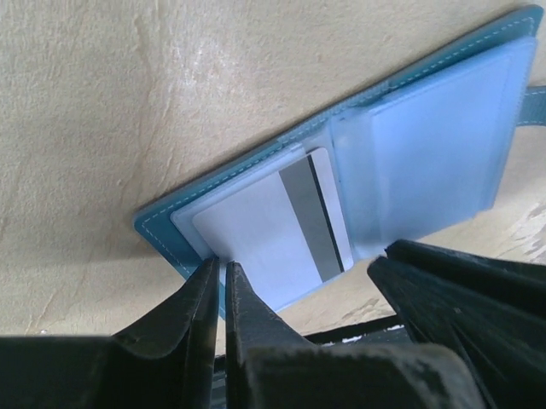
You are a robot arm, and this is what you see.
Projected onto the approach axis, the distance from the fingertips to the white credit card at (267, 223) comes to 10 millimeters.
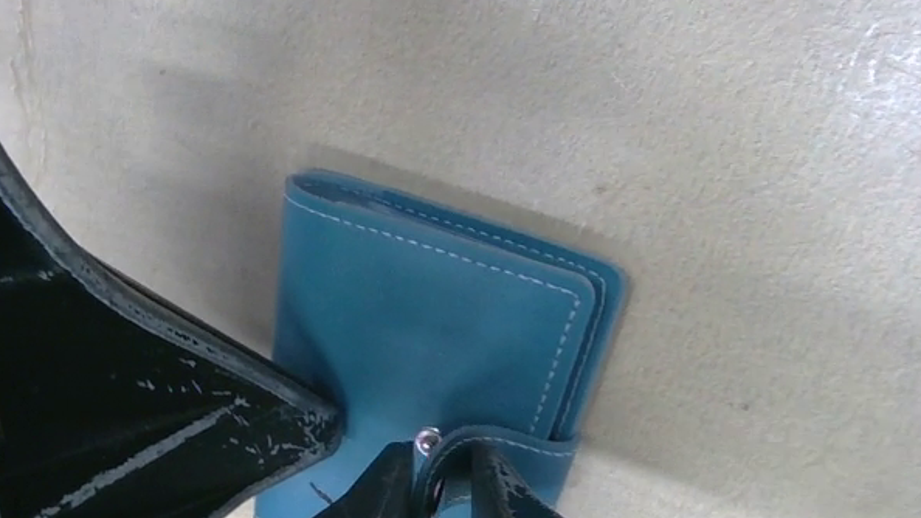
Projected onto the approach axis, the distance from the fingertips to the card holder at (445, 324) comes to 21 millimeters.
